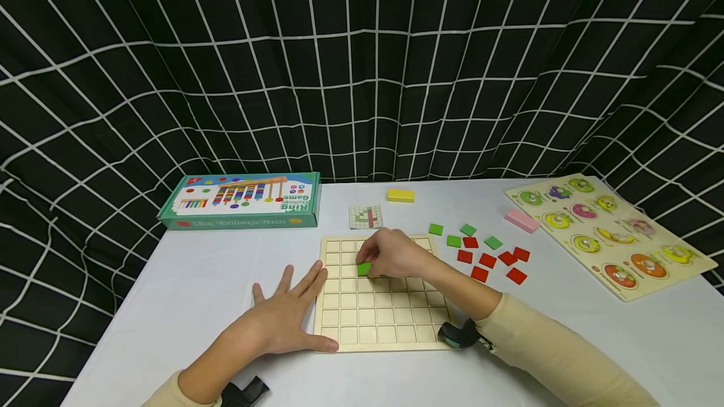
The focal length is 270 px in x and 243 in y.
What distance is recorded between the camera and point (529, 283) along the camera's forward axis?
18.25 inches

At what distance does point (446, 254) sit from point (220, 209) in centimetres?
45.4

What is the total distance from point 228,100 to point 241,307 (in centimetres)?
40.4

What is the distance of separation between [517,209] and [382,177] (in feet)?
1.028

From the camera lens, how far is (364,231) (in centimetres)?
55.0

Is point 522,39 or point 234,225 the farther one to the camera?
point 234,225

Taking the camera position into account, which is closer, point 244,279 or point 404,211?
point 244,279

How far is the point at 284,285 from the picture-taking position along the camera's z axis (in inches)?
18.00

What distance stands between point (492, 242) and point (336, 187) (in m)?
0.366

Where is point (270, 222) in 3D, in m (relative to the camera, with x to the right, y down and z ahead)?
(-0.173, 0.044, 0.548)

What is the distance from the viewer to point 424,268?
0.364 m

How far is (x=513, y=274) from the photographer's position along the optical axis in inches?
18.77

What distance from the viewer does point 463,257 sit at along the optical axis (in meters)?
0.503

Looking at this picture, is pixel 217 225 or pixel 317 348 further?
pixel 217 225

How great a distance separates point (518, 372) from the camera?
368 millimetres

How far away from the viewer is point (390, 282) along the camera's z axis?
1.537 feet

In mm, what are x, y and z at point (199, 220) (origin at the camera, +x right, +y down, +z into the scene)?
(-315, 38, 542)

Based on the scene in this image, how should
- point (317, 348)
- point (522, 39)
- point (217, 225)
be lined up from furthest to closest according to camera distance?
1. point (217, 225)
2. point (522, 39)
3. point (317, 348)

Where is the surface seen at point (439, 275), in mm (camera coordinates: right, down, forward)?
(111, 106, 356)

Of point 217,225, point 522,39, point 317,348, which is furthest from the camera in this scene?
point 217,225

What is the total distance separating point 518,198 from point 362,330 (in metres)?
0.462

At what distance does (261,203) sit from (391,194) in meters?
0.284

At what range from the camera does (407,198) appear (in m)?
0.609
